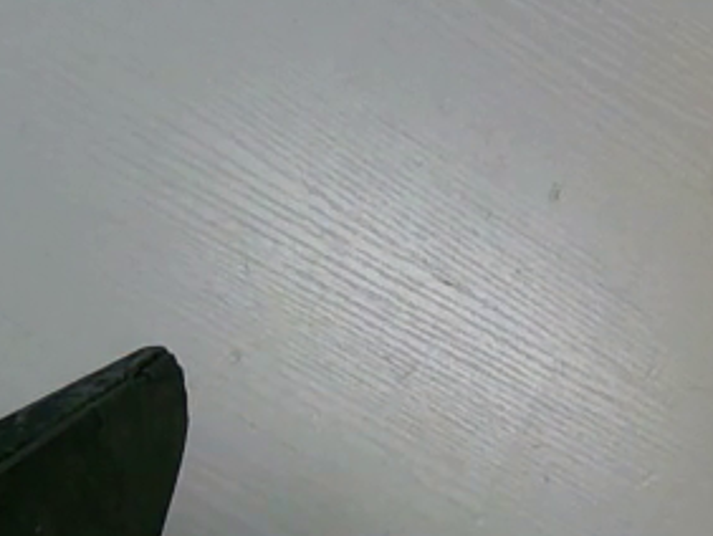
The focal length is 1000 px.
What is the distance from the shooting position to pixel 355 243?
0.340 meters

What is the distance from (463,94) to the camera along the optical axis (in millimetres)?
353

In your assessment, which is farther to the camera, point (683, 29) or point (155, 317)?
point (683, 29)

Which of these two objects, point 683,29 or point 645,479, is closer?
point 645,479

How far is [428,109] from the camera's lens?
351 mm

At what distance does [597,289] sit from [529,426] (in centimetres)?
5.5

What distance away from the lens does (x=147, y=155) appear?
0.336 metres

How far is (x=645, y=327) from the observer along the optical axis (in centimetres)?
34.9

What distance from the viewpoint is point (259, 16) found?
1.141ft

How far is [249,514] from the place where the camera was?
323 millimetres

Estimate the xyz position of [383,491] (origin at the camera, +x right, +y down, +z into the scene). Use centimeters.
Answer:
(0.9, 7.4, 32.9)

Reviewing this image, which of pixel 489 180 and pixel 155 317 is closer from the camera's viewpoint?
pixel 155 317

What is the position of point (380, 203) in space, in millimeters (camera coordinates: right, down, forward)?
(9, -22, 343)

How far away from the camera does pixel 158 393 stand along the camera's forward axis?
0.144 meters

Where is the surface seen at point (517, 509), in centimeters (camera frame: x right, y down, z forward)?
(5.5, 8.2, 33.3)

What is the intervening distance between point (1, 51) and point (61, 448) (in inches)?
9.92

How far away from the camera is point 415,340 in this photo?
0.338m

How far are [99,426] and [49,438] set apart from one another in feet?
0.042

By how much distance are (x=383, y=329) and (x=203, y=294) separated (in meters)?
0.060

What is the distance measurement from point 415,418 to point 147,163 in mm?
122
